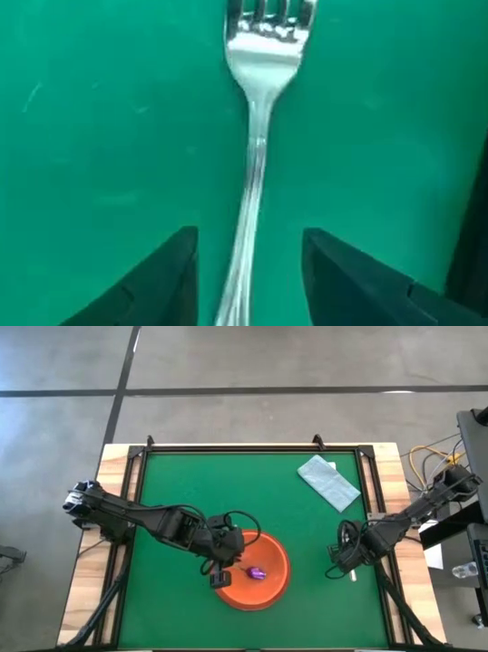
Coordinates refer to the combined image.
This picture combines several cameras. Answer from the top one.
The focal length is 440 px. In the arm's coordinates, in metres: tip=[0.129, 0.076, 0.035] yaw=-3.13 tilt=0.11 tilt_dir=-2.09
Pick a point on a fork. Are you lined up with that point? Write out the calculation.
Fork: at (257, 131)
Where the gripper would land: (245, 195)
Offset right in the picture ≈ 0.004 m
Offset up in the picture ≈ 0.022 m
Picture right, in the arm's axes = (cos(yaw), sin(yaw)) = (cos(-3.13), sin(-3.13)) = (-1.000, -0.012)
Picture up, in the arm's axes = (-sin(yaw), cos(yaw)) = (0.012, -1.000)
Move = offset right × picture right + offset up × picture up = 0.004 × (-1.000, -0.012) + 0.022 × (0.012, -1.000) = (-0.004, -0.022) m
New position = tip + move = (0.129, 0.076) + (-0.004, -0.022) = (0.125, 0.054) m
Length of the move = √((-0.004)² + (-0.022)²) = 0.022 m
Lined up (within 0.02 m)? 0.022 ≥ 0.02, so no
